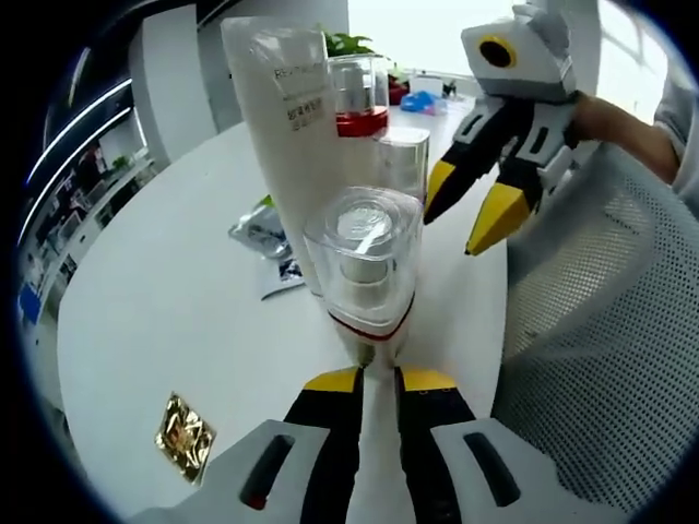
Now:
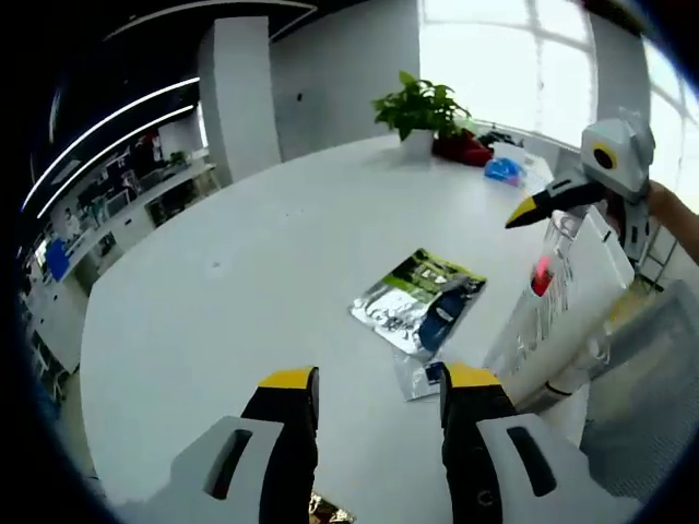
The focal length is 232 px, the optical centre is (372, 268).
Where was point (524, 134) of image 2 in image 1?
[455, 78]
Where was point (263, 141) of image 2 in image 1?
[199, 125]
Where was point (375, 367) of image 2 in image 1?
[241, 274]
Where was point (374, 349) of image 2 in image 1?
[243, 259]
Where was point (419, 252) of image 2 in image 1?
hidden
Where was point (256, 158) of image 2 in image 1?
[193, 143]
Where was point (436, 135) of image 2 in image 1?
hidden
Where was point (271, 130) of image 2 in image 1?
[205, 112]
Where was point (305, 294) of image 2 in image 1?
[201, 231]
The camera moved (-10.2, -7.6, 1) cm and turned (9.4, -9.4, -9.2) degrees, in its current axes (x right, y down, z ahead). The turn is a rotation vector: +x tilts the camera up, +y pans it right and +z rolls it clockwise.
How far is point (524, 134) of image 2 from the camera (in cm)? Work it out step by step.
Match in image 1: (455, 78)
Lens distortion: too large to triangulate
Depth ≈ 135.8 cm
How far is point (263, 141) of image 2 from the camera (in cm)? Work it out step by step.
Match in image 1: (199, 125)
Lens distortion: too large to triangulate
Depth ≈ 215.7 cm
